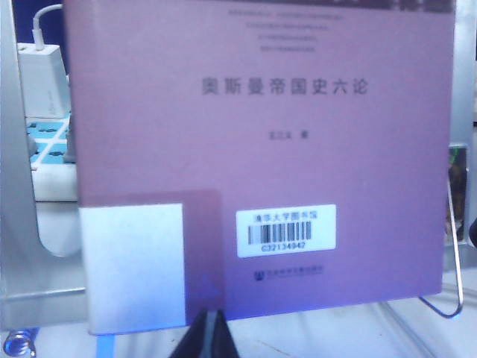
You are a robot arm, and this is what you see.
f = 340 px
Cutting the photo along a vertical line between the metal bookend and the purple book, which half, left or right, would the purple book end up in?
Answer: Right
If the hand sits mid-frame, which side of it, right or left, has less room to spare because of the metal bookend?
Answer: Left
If pixels are streamed from the bottom row upward, does the purple book arrive after the metal bookend?
Answer: Yes
Ranking the objects by how close they appear to the image's bottom edge, closest first, does the purple book rank above the metal bookend?
Answer: No
